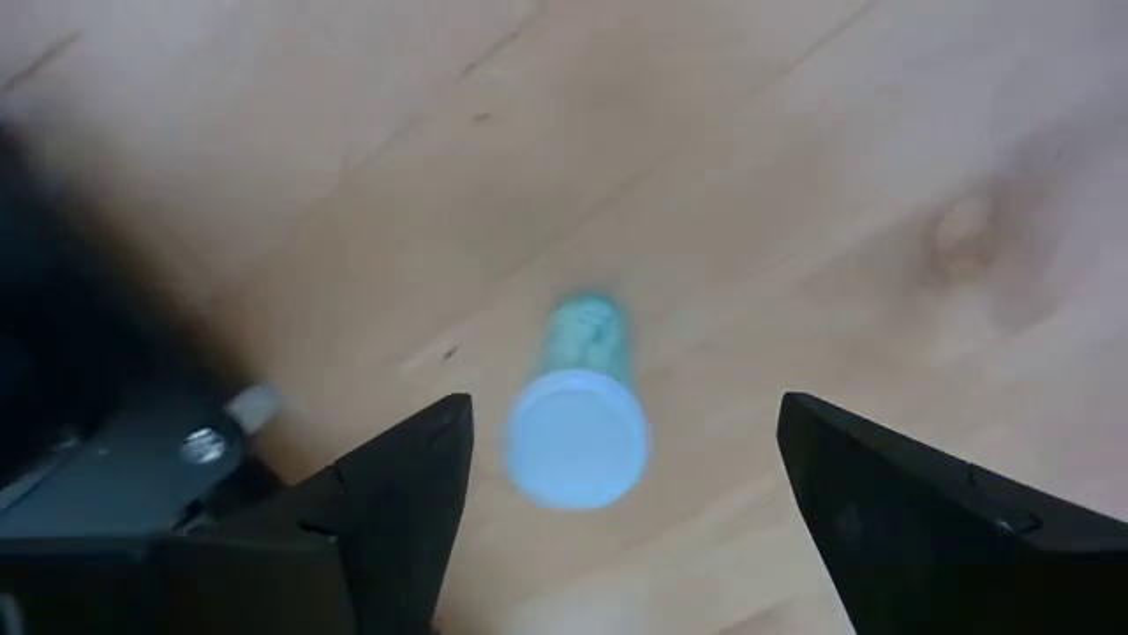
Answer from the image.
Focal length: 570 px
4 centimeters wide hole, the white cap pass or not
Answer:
yep
